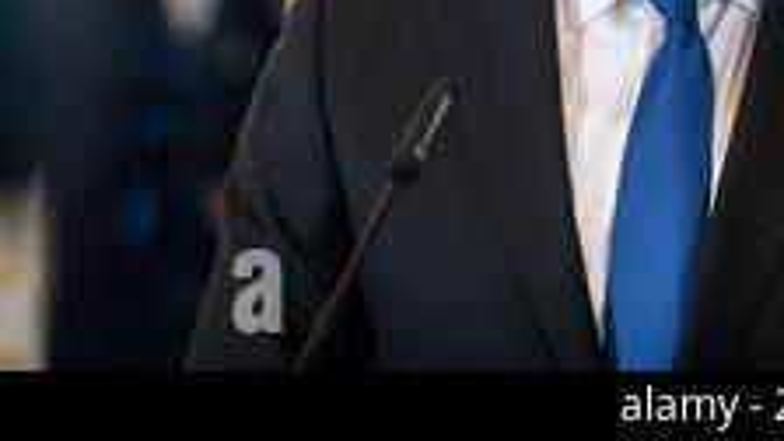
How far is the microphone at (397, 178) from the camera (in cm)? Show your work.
Opposite edges: (449, 80), (294, 368)
True size parallel to the image plane ≈ 18.0 cm
Apparent size = √((449 - 294)² + (368 - 80)²) = 327 px
Focal length ≈ 9270 px
Depth = focal length × true size / apparent size = 9270 × 18.0 / 327 = 510.3 cm
